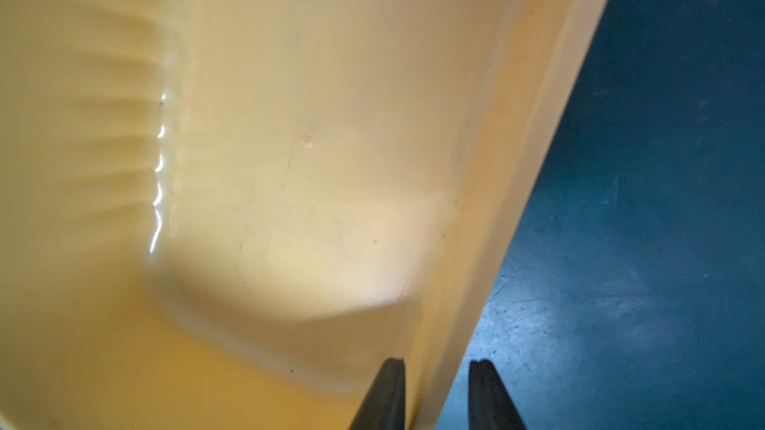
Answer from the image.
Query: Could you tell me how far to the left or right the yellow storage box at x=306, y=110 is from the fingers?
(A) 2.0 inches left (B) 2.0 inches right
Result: (A) 2.0 inches left
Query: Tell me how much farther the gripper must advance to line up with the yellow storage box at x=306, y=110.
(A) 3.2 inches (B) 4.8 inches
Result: (A) 3.2 inches
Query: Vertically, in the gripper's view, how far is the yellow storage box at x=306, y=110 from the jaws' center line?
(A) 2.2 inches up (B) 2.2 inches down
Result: (A) 2.2 inches up
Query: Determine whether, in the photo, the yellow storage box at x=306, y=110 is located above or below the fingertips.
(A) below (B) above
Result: (B) above
